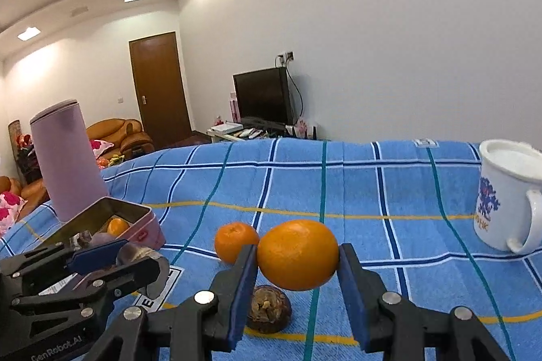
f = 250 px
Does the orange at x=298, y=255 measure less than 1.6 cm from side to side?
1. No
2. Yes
1
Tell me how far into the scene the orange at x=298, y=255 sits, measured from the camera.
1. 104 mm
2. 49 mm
1
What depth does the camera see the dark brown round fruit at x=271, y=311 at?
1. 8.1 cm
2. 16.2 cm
2
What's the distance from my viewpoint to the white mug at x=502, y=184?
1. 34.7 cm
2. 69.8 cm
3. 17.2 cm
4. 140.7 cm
3
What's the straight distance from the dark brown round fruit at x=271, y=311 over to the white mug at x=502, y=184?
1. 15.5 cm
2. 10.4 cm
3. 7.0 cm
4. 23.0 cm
4
